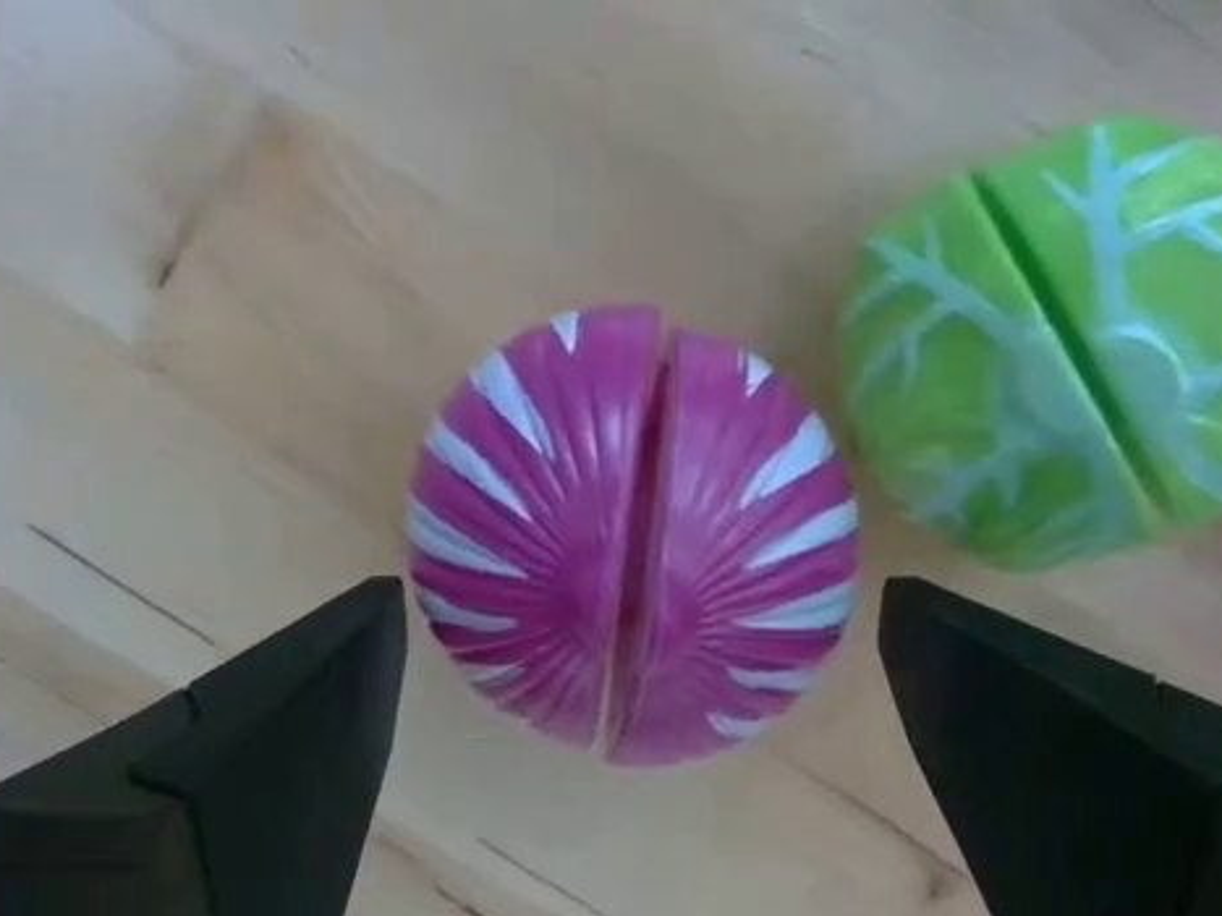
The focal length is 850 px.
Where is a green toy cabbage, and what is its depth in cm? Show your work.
Position in the image: (1102, 341)
Edge pixels: (1033, 146), (1166, 529)
Apparent span = √((1166 − 1033)² + (529 − 146)²) = 405 px
Physical span ≈ 4.2 cm
Distance = focal length × physical span ÷ apparent span = 850 × 4.2 ÷ 405 = 8.8 cm
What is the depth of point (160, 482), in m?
0.129
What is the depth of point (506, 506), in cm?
8.8
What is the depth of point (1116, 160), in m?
0.082
